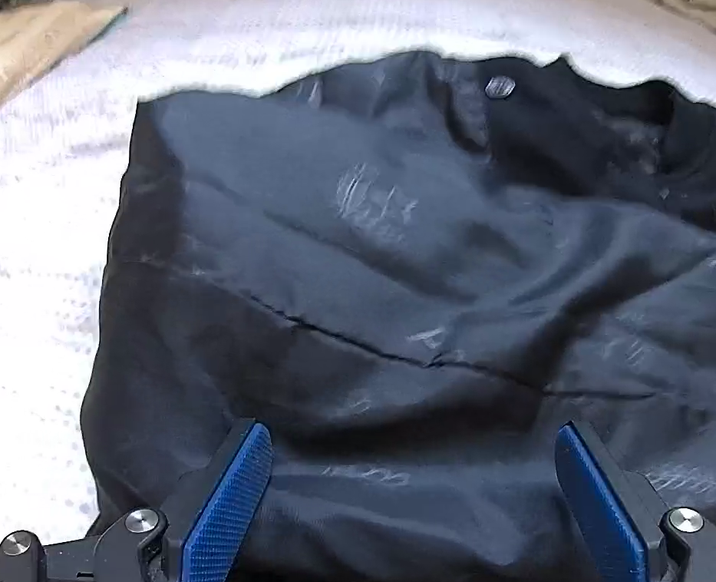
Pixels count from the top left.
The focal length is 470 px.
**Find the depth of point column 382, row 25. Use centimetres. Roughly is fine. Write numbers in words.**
Thirty-seven centimetres.

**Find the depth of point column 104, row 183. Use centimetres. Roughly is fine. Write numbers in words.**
Twenty-six centimetres.

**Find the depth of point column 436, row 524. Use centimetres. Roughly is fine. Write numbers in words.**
Eleven centimetres.

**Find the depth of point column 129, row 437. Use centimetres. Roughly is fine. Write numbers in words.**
Twelve centimetres.

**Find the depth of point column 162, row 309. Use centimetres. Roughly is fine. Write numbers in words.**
Thirteen centimetres.

